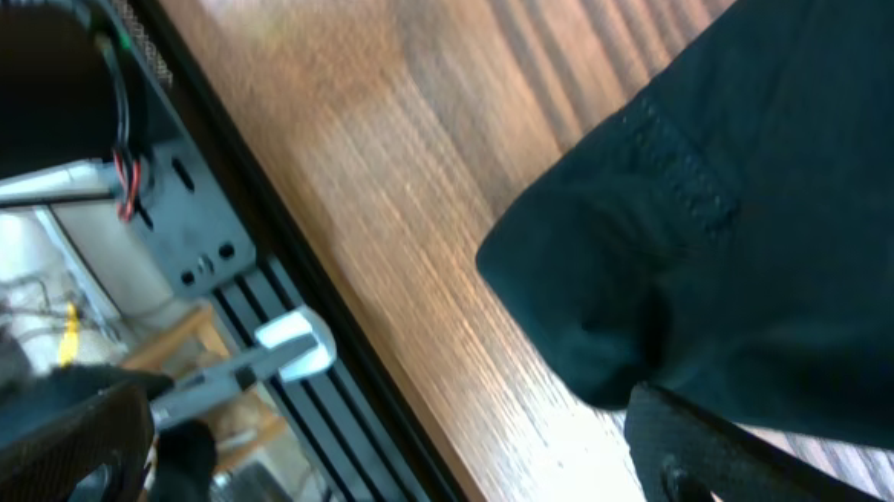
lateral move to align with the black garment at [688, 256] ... 3.1 inches to the right
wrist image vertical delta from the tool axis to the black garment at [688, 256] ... 0.3 inches up
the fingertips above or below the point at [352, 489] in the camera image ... above
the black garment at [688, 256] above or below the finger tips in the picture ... above
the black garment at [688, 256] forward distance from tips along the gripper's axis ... 1.9 inches
